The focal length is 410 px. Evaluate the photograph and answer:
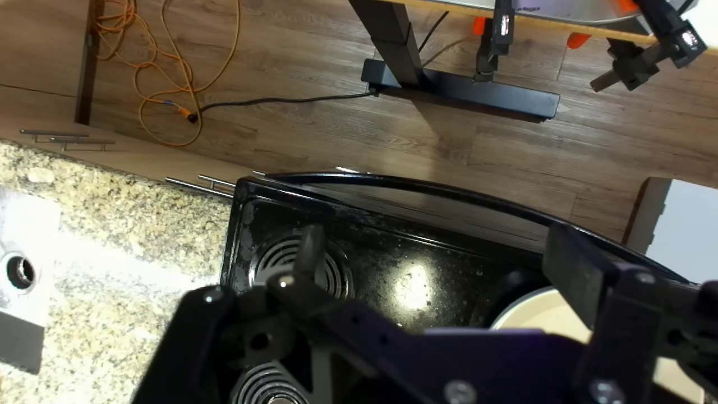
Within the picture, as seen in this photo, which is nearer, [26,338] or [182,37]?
[26,338]

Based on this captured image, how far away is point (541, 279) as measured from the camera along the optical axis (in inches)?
25.06

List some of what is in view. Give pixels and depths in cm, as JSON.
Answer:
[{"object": "cream pan", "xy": [547, 316], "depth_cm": 61.4}]

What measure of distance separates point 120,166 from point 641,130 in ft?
5.34

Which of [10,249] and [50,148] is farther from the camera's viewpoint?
[10,249]

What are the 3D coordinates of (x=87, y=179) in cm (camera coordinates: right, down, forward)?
(-53.9, -4.7, 81.0)

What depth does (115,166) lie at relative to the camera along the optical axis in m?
0.83

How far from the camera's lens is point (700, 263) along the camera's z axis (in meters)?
1.25

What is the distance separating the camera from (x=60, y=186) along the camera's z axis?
32.41 inches

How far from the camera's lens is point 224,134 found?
178.2 cm

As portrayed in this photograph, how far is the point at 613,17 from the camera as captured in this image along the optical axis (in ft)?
2.02

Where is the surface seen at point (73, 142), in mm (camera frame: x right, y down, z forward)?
(-671, -141, 960)

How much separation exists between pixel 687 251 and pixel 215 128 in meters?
1.78

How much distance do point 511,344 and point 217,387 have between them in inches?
2.57

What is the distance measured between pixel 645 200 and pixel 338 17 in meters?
1.32

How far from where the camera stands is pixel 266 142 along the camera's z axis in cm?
174.8

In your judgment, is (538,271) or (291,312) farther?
(538,271)

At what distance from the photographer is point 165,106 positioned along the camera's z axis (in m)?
1.82
